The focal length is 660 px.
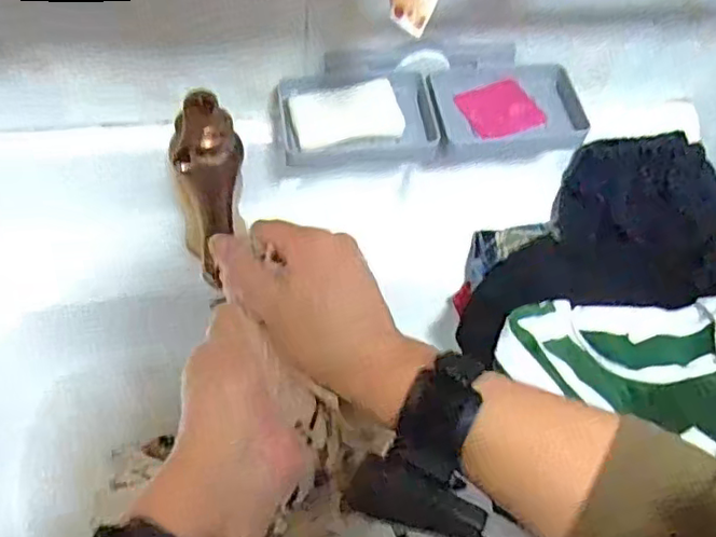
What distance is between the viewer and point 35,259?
65.7cm

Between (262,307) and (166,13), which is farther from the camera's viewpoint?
(166,13)

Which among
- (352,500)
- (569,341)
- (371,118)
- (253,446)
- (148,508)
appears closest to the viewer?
(148,508)

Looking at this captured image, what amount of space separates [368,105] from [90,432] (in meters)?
0.439

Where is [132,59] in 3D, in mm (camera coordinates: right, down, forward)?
(-204, -188, 593)

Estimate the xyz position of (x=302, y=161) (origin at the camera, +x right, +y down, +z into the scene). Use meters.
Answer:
(-0.046, -0.089, 0.547)

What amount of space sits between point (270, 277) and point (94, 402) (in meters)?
0.425

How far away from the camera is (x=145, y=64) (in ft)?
1.960

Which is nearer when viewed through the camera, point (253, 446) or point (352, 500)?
point (253, 446)

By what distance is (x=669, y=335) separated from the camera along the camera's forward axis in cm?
62.7

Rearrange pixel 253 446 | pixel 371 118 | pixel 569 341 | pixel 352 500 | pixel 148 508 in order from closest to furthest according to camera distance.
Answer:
pixel 148 508, pixel 253 446, pixel 352 500, pixel 371 118, pixel 569 341

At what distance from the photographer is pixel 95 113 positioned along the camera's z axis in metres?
0.595

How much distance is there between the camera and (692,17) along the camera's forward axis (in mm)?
612

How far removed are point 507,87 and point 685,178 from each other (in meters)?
0.210

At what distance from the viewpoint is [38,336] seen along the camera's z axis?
25.89 inches

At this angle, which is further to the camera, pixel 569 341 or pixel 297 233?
pixel 569 341

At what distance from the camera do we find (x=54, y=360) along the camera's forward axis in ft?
2.192

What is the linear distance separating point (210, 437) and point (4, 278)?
439 mm

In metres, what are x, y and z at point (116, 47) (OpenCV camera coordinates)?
(-0.215, -0.197, 0.586)

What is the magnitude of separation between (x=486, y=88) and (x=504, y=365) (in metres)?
0.246

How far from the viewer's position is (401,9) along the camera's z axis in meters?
0.334

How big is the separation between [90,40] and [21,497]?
0.424 metres

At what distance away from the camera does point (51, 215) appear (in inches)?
26.35
